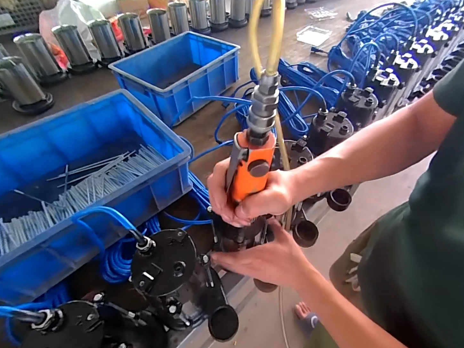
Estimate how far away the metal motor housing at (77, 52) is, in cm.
106.5
